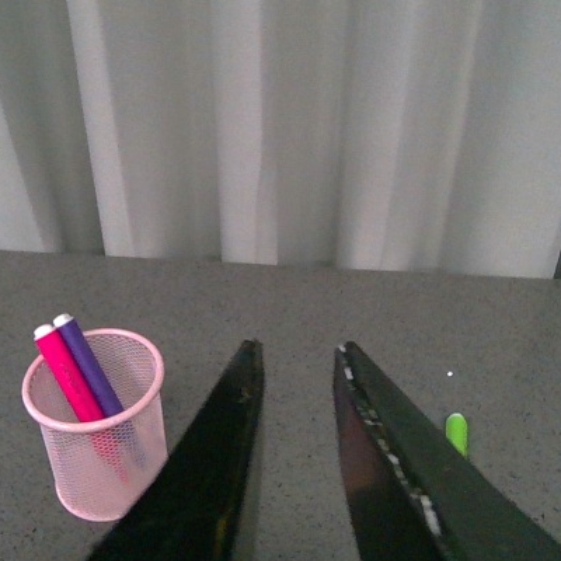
The green pen, relative to the gripper: left side or right side? Answer: Right
Tell me how much farther the gripper must advance to line up with the green pen. Roughly is fine. Answer: Approx. 22 centimetres
